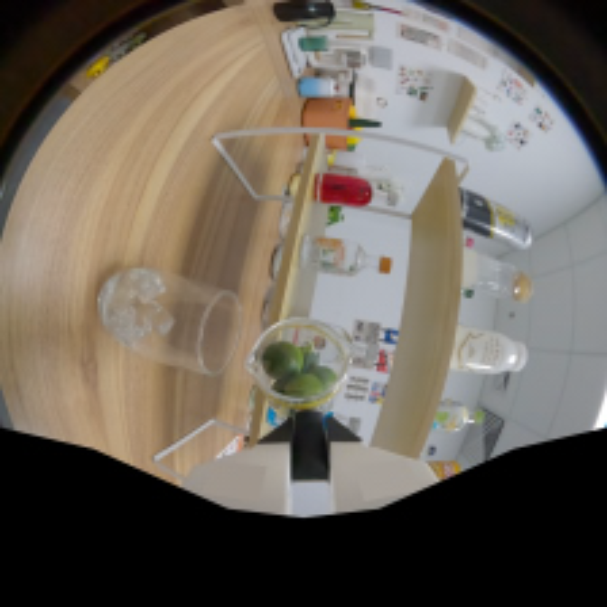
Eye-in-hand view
Compute the depth of the orange container at [326, 115] in camera coordinates. Report lengths in cm. Tell me briefly.
Looks like 54.7 cm.

Compute the depth of the wooden table at [150, 177] in camera coordinates. Report lengths in cm. Tell me briefly.
Looks like 18.3 cm.

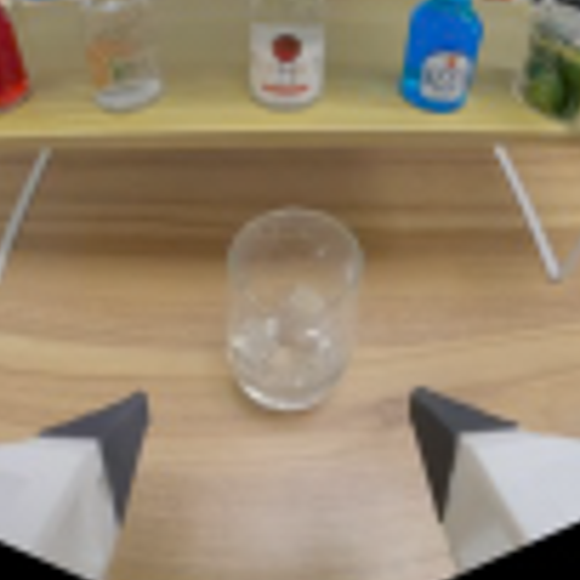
Compute the depth of pixel [281, 315] in camera coordinates. Report lengths in cm. Tell me briefly.
Looks like 21.2 cm.

Compute the depth of the wooden table at [571, 378] in camera coordinates. Report lengths in cm. Tell me briefly.
Looks like 33.2 cm.

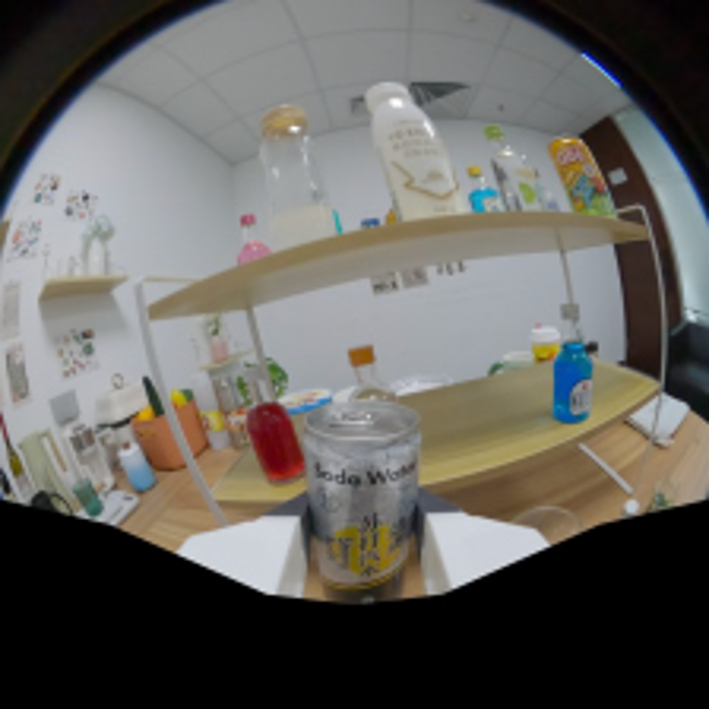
Compute the depth of pixel [359, 302] in camera coordinates. Report lengths in cm. Tell me briefly.
Looks like 196.1 cm.

Compute the depth of pixel [321, 147] in camera coordinates. Report lengths in cm. Tell me briefly.
Looks like 175.7 cm.

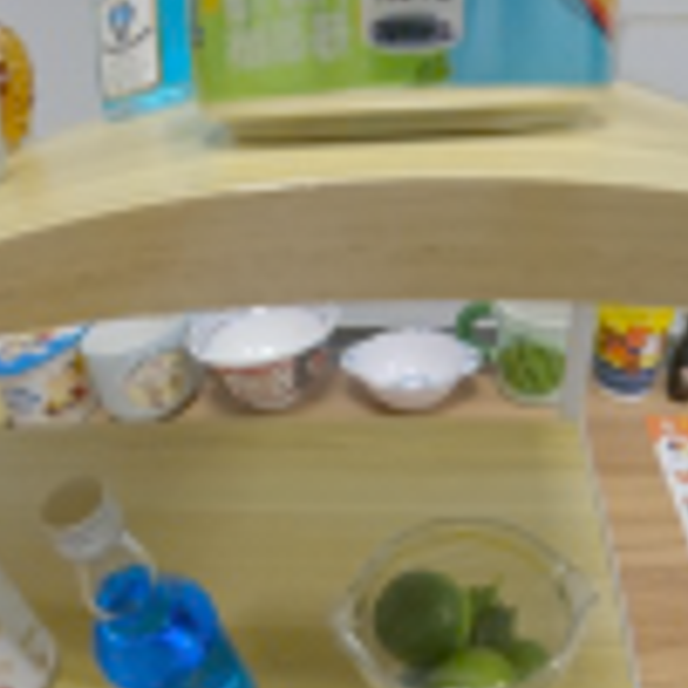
Compute the depth of the two-tier wooden shelf at [378, 214] in camera coordinates. Report lengths in cm. Tell me briefly.
Looks like 4.7 cm.

Compute the depth of the worktop at [684, 623] in camera coordinates. Report lengths in cm. Tell me briefly.
Looks like 32.0 cm.

